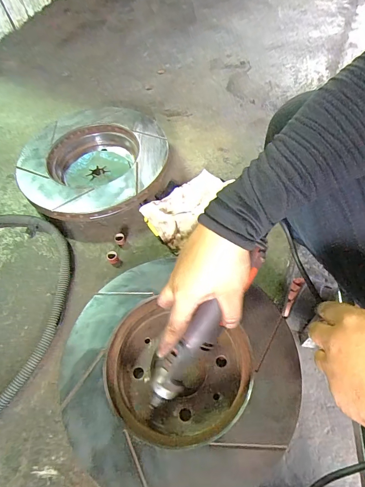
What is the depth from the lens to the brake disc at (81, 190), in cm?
54.1
